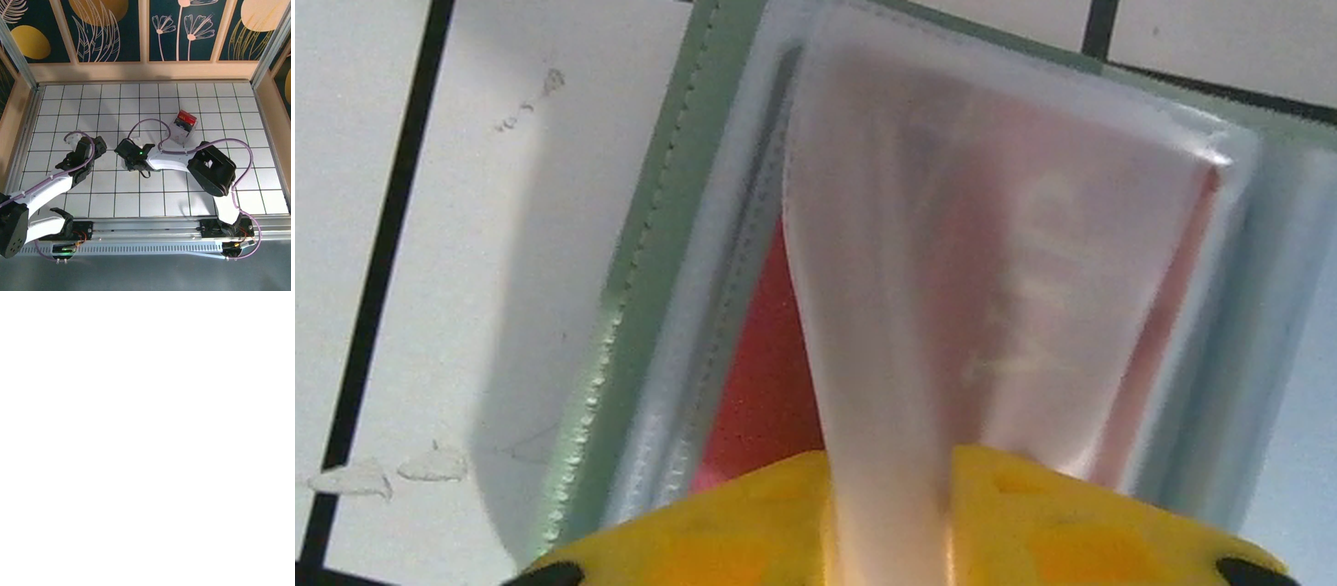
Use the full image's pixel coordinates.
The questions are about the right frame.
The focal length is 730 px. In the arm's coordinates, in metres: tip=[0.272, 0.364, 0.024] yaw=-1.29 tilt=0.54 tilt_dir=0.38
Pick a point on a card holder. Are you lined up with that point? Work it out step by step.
Card holder: pixel (650, 273)
Going straight down, the gripper lands at: (894, 483)
Error right in the picture: about -0.037 m
Error up in the picture: about 0.028 m
Picture right, in the arm's axes = (cos(yaw), sin(yaw)) = (cos(-1.29), sin(-1.29)) = (0.277, -0.961)
Picture up, in the arm's axes = (-sin(yaw), cos(yaw)) = (0.961, 0.277)
Move = error right * picture right + error up * picture up = -0.037 * (0.277, -0.961) + 0.028 * (0.961, 0.277) = (0.017, 0.043) m
Goal = tip + move = (0.272, 0.364) + (0.017, 0.043) = (0.289, 0.407) m
Distance to move = sqrt(0.017^2 + 0.043^2) = 0.046 m
Lined up (within 0.02 m)? 0.046 >= 0.02, so no
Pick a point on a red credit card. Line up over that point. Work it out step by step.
Red credit card: pixel (753, 390)
Going straight down, the gripper lands at: (894, 483)
Error right in the picture: about -0.021 m
Error up in the picture: about 0.010 m
Picture right, in the arm's axes = (cos(yaw), sin(yaw)) = (cos(-1.29), sin(-1.29)) = (0.277, -0.961)
Picture up, in the arm's axes = (-sin(yaw), cos(yaw)) = (0.961, 0.277)
Move = error right * picture right + error up * picture up = -0.021 * (0.277, -0.961) + 0.010 * (0.961, 0.277) = (0.004, 0.023) m
Goal = tip + move = (0.272, 0.364) + (0.004, 0.023) = (0.276, 0.387) m
Distance to move = sqrt(0.004^2 + 0.023^2) = 0.023 m
Lined up before the move (within 0.02 m)? 0.023 >= 0.02, so no
